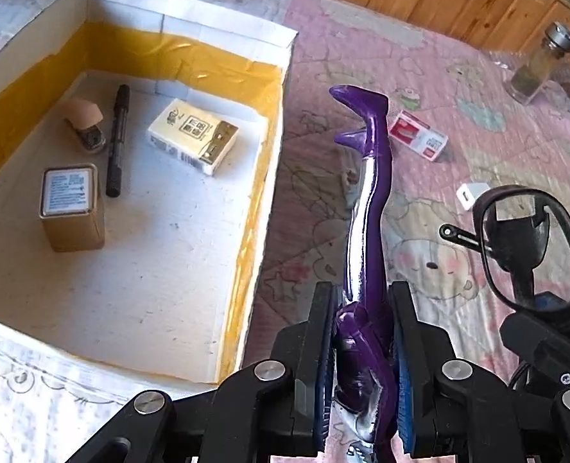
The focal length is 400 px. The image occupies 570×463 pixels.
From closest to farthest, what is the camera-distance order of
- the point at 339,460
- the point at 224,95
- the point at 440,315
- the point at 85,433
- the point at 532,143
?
the point at 85,433 → the point at 339,460 → the point at 440,315 → the point at 224,95 → the point at 532,143

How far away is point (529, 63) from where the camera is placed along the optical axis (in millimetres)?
623

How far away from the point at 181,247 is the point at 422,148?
1.031 ft

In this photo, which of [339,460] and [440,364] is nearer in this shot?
[440,364]

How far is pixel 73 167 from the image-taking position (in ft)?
0.890

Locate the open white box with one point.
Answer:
(261, 176)

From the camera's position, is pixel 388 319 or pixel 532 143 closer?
pixel 388 319

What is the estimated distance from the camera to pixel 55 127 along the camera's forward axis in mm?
335

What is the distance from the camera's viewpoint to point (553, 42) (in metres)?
0.554

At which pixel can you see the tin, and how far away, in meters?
[72, 209], 0.255 meters

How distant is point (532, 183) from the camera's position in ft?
1.705

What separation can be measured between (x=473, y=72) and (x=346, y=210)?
19.56 inches

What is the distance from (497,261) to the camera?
0.164m

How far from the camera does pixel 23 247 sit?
0.902 feet

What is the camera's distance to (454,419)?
68mm

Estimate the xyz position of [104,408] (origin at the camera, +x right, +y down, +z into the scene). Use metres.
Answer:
(-0.130, 0.123, 0.236)

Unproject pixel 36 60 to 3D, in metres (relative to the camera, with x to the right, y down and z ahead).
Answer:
(-0.221, -0.134, 0.269)

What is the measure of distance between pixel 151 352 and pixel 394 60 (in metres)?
0.554

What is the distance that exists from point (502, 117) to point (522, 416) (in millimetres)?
675
